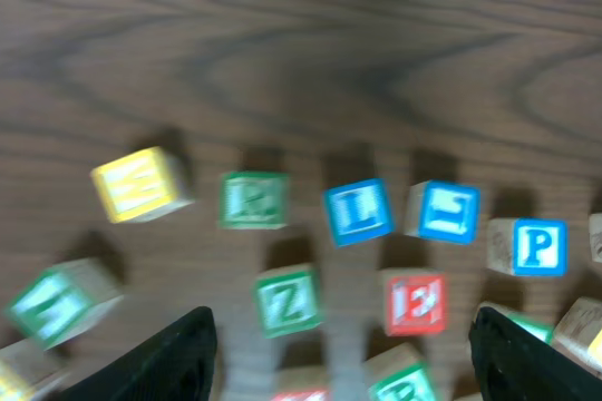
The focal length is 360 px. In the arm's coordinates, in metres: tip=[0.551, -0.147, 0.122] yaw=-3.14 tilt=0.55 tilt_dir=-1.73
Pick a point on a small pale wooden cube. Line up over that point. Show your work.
Small pale wooden cube: pixel (601, 333)
Where the gripper would land: (318, 275)
Gap right in the image ≈ 0.154 m
Gap up in the image ≈ -0.028 m
Image right, in the arm's axes = (cos(yaw), sin(yaw)) = (cos(-3.14), sin(-3.14)) = (-1.000, -0.002)
Image up, in the arm's axes = (-sin(yaw), cos(yaw)) = (0.002, -1.000)
Move = gap right × image right + gap up × image up = 0.154 × (-1.000, -0.002) + (-0.028) × (0.002, -1.000) = (-0.154, 0.028) m
Target = tip + move = (0.551, -0.147) + (-0.154, 0.028) = (0.397, -0.119) m
Length of the move = √((-0.154)² + 0.028²) = 0.157 m
Lined up before the move (within 0.02 m)? 0.157 ≥ 0.02, so no
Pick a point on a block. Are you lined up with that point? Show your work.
Block: pixel (141, 184)
Where the gripper would land: (318, 275)
Gap right in the image ≈ -0.093 m
Gap up in the image ≈ 0.049 m
Image right, in the arm's axes = (cos(yaw), sin(yaw)) = (cos(-3.14), sin(-3.14)) = (-1.000, -0.002)
Image up, in the arm's axes = (-sin(yaw), cos(yaw)) = (0.002, -1.000)
Move = gap right × image right + gap up × image up = -0.093 × (-1.000, -0.002) + 0.049 × (0.002, -1.000) = (0.093, -0.049) m
Target = tip + move = (0.551, -0.147) + (0.093, -0.049) = (0.644, -0.196) m
Length of the move = √(0.093² + (-0.049)²) = 0.105 m
Lined up (within 0.02 m)? 0.105 ≥ 0.02, so no
